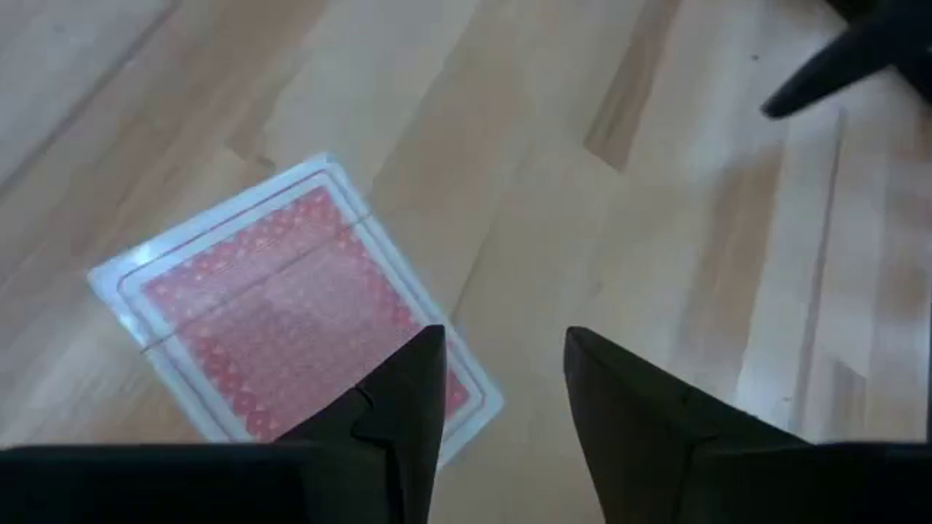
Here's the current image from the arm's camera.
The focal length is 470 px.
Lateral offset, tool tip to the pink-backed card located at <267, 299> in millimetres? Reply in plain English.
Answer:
The left/right gap between the gripper fingers and the pink-backed card located at <267, 299> measures 70 millimetres to the left.
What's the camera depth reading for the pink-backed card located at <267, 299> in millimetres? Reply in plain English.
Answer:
As far as I can tell, the pink-backed card located at <267, 299> is 140 millimetres from the camera.
